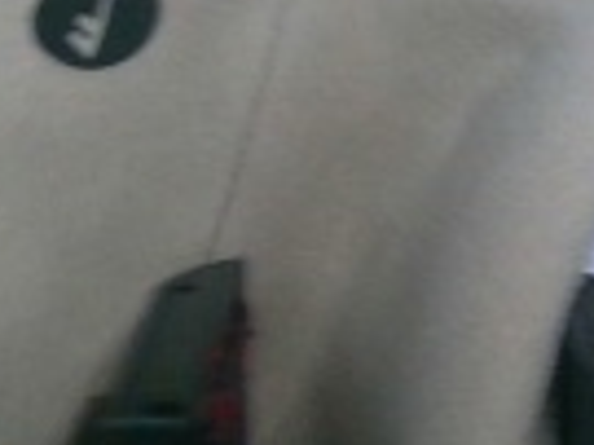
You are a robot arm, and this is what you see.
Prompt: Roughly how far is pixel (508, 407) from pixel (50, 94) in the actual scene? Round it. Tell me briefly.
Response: 6 cm or so.

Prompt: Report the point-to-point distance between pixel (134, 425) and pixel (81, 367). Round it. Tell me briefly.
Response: About 2 cm.

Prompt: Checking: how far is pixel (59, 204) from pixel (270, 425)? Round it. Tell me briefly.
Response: Straight line: 3 cm.

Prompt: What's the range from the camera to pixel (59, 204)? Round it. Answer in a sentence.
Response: The depth is 10 cm.

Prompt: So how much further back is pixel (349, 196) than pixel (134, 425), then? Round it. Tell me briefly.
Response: About 3 cm further away.

